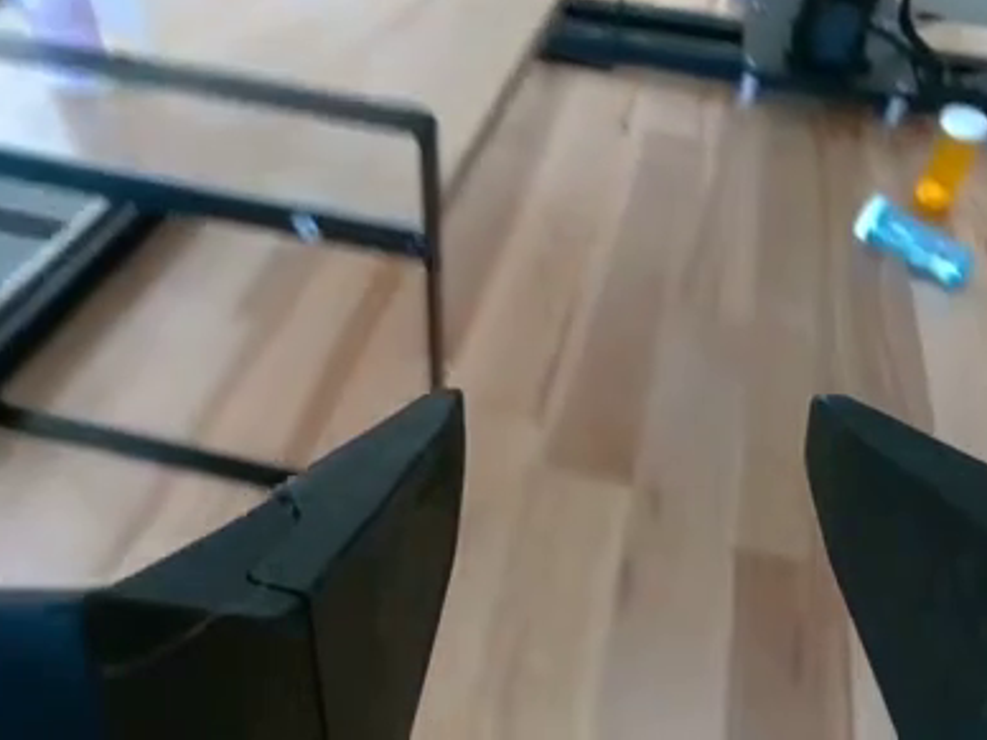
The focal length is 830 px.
Question: How far do the fingertips need to slide left or right to match up with the small yellow bottle? Round it.
Answer: 21 cm right.

Question: How far ahead, along the approach direction, is the small yellow bottle from the gripper fingers? Round it.
Answer: 38 cm.

